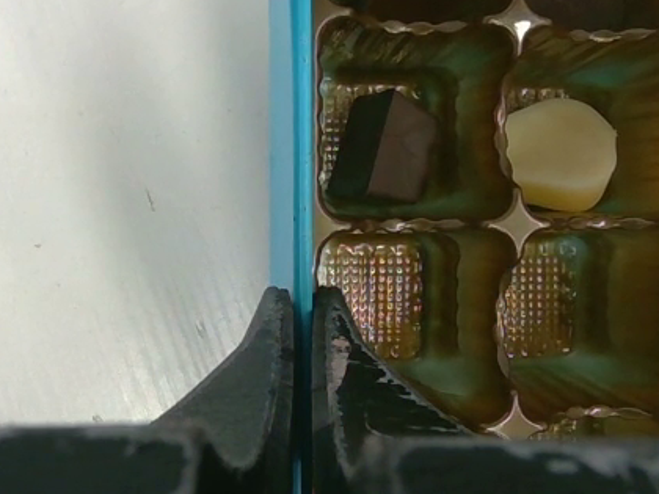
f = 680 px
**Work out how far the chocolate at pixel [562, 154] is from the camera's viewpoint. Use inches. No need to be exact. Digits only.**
8

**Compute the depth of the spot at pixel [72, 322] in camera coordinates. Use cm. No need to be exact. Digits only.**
21

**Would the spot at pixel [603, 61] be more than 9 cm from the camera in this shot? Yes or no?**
Yes

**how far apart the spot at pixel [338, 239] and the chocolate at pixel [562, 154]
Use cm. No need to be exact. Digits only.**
7

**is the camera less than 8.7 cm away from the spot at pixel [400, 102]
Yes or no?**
No

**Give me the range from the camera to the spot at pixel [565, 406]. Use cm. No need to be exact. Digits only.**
19

